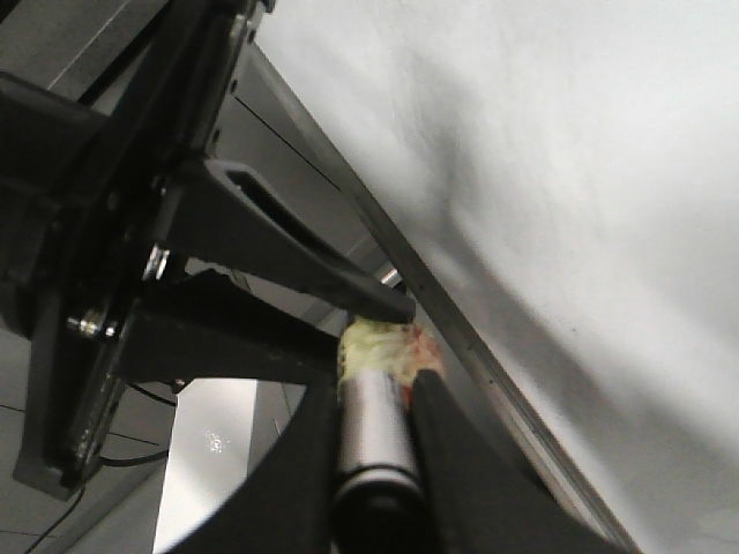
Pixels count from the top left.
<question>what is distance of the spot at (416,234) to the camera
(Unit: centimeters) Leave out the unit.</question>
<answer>29.7</answer>
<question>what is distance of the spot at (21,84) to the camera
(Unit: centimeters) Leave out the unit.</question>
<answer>15.8</answer>
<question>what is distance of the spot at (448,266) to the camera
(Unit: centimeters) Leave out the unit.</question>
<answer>27.0</answer>
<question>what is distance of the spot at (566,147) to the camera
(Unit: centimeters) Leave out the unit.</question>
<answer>17.8</answer>
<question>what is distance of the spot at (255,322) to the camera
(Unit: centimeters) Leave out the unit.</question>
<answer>17.6</answer>
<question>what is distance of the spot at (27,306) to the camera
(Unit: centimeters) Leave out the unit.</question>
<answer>15.6</answer>
